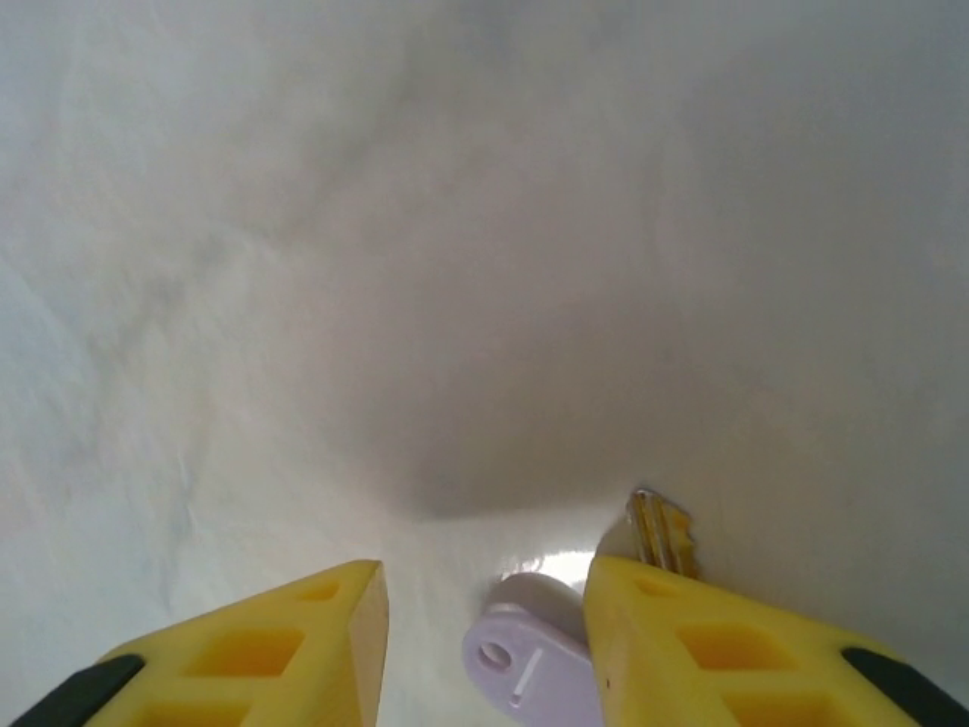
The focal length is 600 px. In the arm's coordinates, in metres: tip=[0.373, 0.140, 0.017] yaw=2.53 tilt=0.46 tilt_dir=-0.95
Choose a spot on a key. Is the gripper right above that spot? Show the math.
Key: at (527, 664)
Spot straight below the gripper: (503, 565)
Error right in the picture: about 0.006 m
Error up in the picture: about -0.015 m
Picture right, in the arm's axes = (cos(yaw), sin(yaw)) = (cos(2.53), sin(2.53)) = (-0.819, 0.574)
Picture up, in the arm's axes = (-sin(yaw), cos(yaw)) = (-0.574, -0.819)
Move = error right * picture right + error up * picture up = 0.006 * (-0.819, 0.574) + (-0.015) * (-0.574, -0.819) = (0.004, 0.016) m
Target = tip + move = (0.373, 0.140) + (0.004, 0.016) = (0.377, 0.156) m
Distance to move = sqrt(0.004^2 + 0.016^2) = 0.016 m
Lined up (within 0.02 m)? 0.016 < 0.02, so yes
